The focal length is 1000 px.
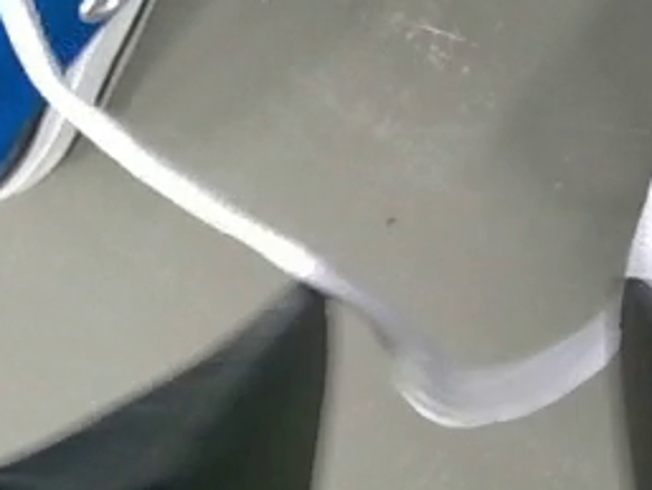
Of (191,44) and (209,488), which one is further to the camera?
(191,44)

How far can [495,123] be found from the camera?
0.609 feet

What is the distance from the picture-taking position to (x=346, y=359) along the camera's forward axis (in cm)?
22.4

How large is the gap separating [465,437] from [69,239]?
0.333 feet

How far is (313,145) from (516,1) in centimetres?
5.3

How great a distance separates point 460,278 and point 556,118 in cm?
4.1

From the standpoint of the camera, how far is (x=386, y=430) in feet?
0.747

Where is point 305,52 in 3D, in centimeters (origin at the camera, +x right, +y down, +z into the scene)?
(-0.4, -3.8, 19.6)

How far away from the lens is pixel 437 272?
20.5 centimetres

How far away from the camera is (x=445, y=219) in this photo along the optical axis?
19.9cm

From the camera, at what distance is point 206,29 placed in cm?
20.3

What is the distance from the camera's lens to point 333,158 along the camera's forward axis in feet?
0.668

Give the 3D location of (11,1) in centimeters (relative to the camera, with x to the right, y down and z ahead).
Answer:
(-4.1, -3.2, 13.8)

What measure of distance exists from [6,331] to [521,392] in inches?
5.15

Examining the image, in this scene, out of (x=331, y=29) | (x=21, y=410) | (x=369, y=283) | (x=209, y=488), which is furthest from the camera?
(x=21, y=410)

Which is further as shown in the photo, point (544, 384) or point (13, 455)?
point (13, 455)

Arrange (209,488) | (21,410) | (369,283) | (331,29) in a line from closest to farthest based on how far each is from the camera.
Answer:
(209,488), (331,29), (369,283), (21,410)

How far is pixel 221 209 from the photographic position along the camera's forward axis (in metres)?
0.220

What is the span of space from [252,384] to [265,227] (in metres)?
0.114

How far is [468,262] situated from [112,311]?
0.297 ft

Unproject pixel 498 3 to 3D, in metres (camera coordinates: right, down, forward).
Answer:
(0.031, -0.044, 0.176)

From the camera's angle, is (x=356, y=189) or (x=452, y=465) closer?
(x=356, y=189)

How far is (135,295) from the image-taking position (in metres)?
0.241
